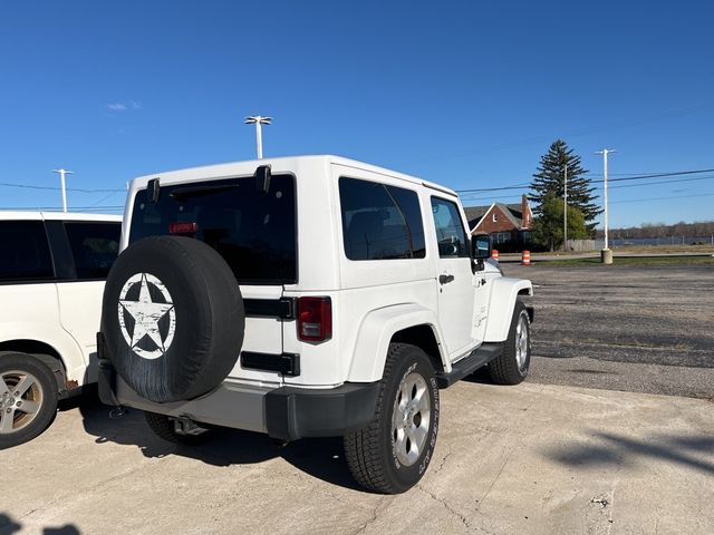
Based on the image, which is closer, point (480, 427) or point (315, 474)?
point (315, 474)

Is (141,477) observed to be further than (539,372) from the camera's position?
No

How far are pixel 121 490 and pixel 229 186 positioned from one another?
2153mm

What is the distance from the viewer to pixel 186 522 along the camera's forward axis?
124 inches

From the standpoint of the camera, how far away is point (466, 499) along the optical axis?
131 inches

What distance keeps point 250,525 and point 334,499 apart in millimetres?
548

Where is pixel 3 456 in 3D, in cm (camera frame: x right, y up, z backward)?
(-276, -148, -420)

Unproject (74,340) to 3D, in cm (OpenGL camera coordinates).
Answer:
(-249, -64, -471)

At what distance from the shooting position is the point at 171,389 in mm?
3002

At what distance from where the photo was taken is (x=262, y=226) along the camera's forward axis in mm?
3201

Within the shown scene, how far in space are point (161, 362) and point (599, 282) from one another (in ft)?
59.2

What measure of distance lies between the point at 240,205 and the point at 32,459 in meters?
2.70

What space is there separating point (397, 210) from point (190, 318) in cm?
166

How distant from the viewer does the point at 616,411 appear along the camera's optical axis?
16.2 ft

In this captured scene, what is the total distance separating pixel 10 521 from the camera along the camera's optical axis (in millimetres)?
3201

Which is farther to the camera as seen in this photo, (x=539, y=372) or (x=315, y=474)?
(x=539, y=372)

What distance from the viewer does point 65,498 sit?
3.48 metres

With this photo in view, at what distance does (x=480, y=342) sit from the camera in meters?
5.25

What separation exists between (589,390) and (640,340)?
3.23 metres

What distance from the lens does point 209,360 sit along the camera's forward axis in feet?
9.49

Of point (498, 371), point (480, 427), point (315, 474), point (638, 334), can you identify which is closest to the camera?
point (315, 474)

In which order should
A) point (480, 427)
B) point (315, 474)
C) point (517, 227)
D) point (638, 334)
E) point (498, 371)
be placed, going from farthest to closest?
point (517, 227) → point (638, 334) → point (498, 371) → point (480, 427) → point (315, 474)

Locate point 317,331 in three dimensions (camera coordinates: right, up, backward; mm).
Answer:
(-217, -352, -2941)
